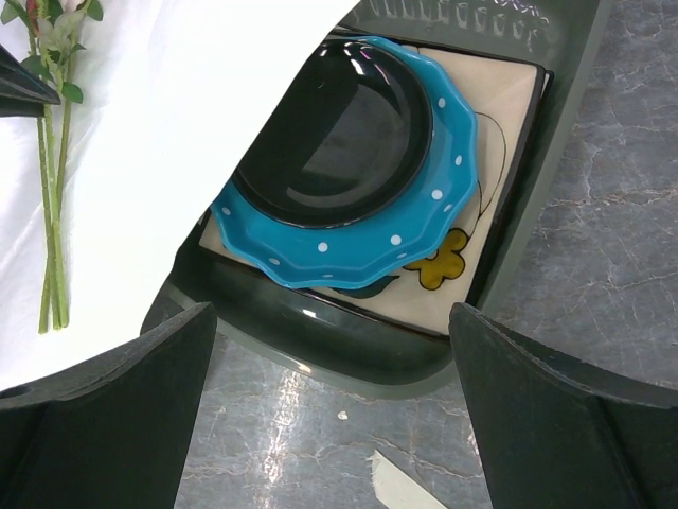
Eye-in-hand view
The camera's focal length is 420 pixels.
How far away does the blue-rimmed black plate at pixel (350, 159) sit from the point where this was shot?
(A) 48cm (B) 19cm (C) 30cm
(C) 30cm
What's the z-distance of the spot at pixel (505, 332) from the camera?
(A) 11cm (B) 1cm (C) 3cm (D) 6cm
(A) 11cm
Determine whether the spot at pixel (351, 223) is located at a distance greater than 10cm from the camera.
(A) Yes (B) No
(A) Yes
the spot at pixel (261, 15) vs the spot at pixel (140, 55), which is further away
(A) the spot at pixel (261, 15) (B) the spot at pixel (140, 55)
(B) the spot at pixel (140, 55)
Does the spot at pixel (441, 245) lie beyond 70cm of the camera?
(A) No (B) Yes
(A) No
